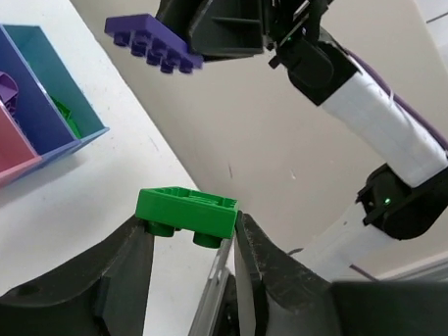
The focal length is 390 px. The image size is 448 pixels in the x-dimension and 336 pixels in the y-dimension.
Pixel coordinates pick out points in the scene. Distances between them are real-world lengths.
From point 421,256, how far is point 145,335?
28.32 inches

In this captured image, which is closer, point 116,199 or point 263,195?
point 116,199

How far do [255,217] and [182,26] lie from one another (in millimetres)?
736

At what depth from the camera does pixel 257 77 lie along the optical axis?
85.8 centimetres

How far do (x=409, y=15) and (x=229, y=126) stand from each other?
424 millimetres

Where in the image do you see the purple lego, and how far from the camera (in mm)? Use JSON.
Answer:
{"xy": [155, 42], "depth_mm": 226}

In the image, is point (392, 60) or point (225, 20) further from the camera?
point (392, 60)

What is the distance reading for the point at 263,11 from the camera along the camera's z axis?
30.4 cm

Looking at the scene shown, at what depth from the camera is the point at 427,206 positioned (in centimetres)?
49.1

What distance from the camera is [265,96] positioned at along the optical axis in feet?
2.853

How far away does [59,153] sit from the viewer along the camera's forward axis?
43.6cm

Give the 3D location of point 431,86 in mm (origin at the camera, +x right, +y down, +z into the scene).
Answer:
(418, -163, 791)

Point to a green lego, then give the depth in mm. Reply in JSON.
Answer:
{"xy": [187, 209], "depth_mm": 119}

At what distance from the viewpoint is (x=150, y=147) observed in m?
0.776

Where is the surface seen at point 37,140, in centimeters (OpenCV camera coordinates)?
(-23.5, -3.5, 47.3)

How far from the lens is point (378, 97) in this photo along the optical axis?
0.429m

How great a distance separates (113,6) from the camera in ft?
2.820

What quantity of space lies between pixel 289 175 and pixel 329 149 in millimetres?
110

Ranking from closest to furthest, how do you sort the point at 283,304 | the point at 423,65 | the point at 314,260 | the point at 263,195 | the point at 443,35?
the point at 283,304, the point at 314,260, the point at 423,65, the point at 263,195, the point at 443,35
